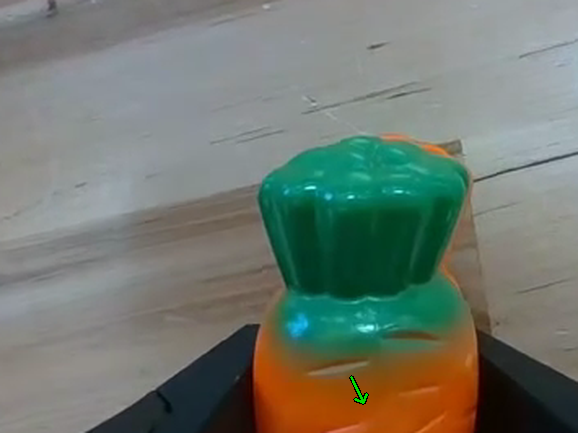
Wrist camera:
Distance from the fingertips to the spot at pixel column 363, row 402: 3 cm.
